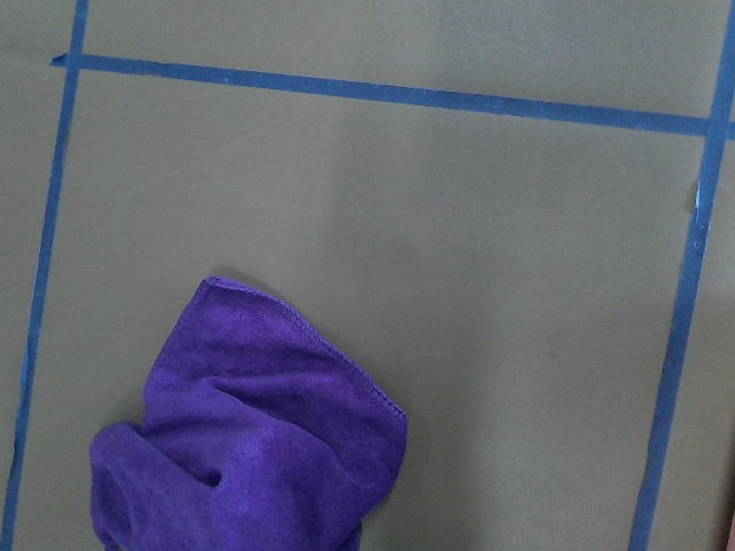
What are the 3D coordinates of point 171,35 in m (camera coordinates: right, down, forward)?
(-0.129, -0.156, 0.346)

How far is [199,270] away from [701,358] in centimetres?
30.1

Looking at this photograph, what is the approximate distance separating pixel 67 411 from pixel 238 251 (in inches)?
6.55

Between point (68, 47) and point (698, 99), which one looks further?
point (68, 47)

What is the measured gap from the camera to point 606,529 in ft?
0.983

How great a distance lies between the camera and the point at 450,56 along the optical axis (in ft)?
1.028

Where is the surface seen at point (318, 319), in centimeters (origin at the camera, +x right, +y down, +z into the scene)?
(-3.1, 2.9, 33.1)

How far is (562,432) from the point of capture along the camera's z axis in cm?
30.4

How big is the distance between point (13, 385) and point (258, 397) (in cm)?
18.8

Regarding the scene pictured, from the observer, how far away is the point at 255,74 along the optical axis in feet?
1.102

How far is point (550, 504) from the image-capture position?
30.5cm

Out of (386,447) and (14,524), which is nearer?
(386,447)

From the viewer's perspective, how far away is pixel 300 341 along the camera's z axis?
0.326 m

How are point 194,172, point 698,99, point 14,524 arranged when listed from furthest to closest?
point 14,524 > point 194,172 > point 698,99

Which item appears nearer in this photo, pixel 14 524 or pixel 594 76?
pixel 594 76

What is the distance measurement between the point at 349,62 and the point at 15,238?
0.261 meters

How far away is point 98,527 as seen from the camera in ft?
1.130

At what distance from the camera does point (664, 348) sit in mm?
293

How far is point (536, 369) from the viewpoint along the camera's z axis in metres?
0.306

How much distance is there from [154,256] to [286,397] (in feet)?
0.422

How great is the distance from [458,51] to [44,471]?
0.391 m

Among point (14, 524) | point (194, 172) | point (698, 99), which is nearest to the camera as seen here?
point (698, 99)

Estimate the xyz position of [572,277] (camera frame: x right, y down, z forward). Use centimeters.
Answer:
(11.6, 0.2, 30.2)
